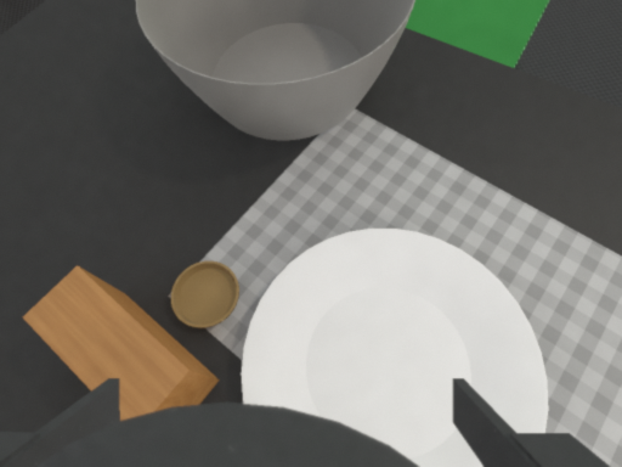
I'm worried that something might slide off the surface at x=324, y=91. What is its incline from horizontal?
77°
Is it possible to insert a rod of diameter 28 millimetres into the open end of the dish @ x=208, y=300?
yes
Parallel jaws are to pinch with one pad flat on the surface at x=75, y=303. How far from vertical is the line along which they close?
0°
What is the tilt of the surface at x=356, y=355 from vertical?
90°
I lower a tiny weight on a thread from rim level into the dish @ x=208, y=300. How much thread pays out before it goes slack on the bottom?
9 millimetres
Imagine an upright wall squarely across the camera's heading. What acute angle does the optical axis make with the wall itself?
25°
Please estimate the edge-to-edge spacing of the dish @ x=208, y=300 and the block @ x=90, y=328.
16 millimetres
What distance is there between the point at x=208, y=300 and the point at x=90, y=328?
101 millimetres
